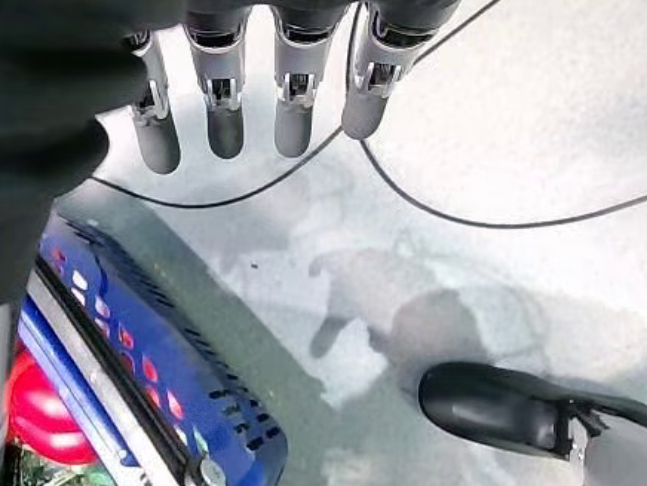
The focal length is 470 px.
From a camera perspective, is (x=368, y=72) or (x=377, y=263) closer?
(x=368, y=72)

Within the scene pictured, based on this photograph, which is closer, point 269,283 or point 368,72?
point 368,72

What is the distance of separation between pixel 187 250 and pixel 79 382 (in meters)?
0.391

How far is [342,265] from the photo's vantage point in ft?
1.809

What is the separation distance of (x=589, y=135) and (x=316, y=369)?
380mm

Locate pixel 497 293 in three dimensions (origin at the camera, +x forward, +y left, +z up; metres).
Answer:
(0.531, -0.179, -0.054)

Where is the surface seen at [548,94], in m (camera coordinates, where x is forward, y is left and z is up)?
(0.560, -0.236, 0.158)

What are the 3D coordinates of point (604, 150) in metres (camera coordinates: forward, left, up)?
(0.546, -0.286, 0.094)

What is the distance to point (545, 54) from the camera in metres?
0.567

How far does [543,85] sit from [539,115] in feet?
0.109

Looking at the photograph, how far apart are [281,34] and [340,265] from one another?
41.5 centimetres

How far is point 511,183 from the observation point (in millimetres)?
548

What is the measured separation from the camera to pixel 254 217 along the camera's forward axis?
569 millimetres

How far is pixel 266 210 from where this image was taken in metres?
0.569

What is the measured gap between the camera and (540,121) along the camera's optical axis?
55.6 cm

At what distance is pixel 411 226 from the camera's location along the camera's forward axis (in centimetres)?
55.0

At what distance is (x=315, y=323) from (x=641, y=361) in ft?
1.030

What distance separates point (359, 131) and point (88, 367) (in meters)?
0.150

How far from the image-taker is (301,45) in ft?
0.486

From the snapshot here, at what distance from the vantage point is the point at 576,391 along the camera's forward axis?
49.8 centimetres
